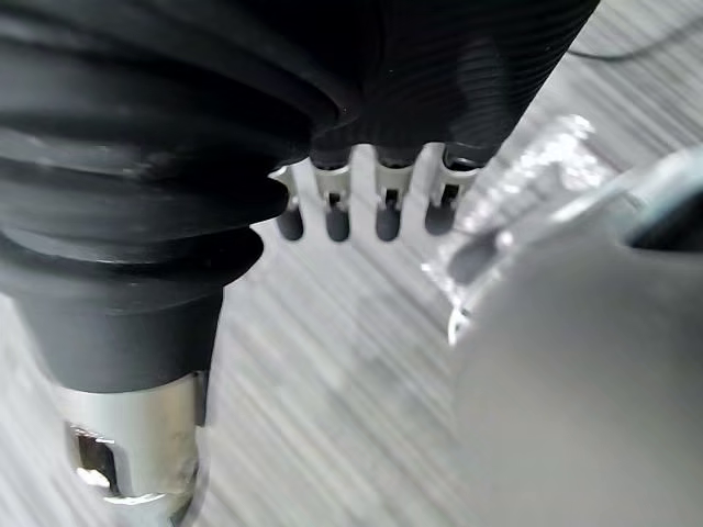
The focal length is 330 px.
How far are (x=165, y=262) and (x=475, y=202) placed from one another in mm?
534

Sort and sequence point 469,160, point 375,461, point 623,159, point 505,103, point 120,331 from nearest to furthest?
1. point 120,331
2. point 505,103
3. point 469,160
4. point 623,159
5. point 375,461

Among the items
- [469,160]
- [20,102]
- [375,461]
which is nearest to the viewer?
[20,102]

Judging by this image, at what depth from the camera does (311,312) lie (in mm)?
652

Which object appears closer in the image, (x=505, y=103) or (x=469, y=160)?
(x=505, y=103)

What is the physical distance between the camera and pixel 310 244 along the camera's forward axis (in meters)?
0.629

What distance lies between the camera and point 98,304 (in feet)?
0.203

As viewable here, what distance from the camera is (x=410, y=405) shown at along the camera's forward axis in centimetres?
61.5

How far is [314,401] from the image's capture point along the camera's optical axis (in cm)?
68.4

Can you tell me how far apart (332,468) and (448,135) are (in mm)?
746

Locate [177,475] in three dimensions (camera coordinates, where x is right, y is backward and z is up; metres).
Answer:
(-0.062, -0.123, -0.075)

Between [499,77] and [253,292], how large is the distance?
2.155ft

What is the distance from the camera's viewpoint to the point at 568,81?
0.473m

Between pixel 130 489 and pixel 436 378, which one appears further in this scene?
pixel 436 378

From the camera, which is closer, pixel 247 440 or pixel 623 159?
pixel 623 159

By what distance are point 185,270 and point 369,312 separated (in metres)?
0.558

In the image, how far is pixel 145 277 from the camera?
6.2 centimetres

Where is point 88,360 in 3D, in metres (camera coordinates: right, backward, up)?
(-0.055, -0.070, -0.018)

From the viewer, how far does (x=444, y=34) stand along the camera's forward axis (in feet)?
0.220

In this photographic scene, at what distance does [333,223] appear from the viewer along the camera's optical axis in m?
0.183

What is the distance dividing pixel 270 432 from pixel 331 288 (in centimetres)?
37.4

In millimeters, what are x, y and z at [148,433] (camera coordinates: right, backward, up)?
(-58, -97, -46)

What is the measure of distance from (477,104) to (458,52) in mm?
24
